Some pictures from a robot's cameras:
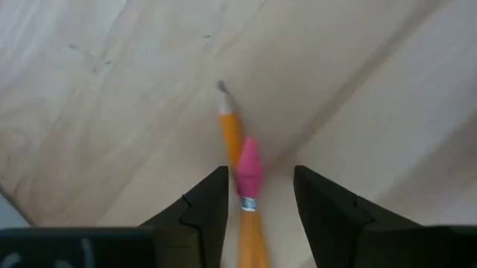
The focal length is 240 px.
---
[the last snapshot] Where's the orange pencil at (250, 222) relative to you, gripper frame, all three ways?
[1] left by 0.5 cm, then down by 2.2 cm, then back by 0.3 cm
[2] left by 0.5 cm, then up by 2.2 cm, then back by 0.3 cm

1

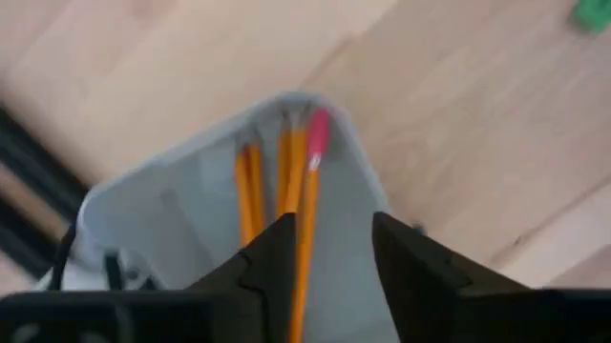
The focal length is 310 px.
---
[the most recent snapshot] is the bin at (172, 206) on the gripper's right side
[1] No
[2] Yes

1

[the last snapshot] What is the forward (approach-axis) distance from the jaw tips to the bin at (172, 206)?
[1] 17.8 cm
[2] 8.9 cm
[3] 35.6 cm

2

